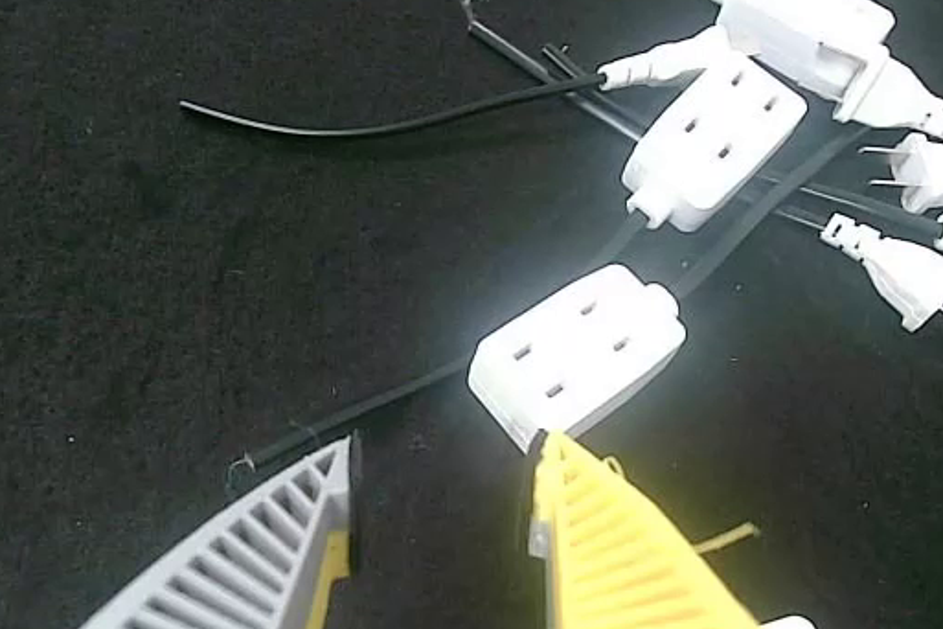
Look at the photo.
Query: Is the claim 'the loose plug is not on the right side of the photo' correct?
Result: no
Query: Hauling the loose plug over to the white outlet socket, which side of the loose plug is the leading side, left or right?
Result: left
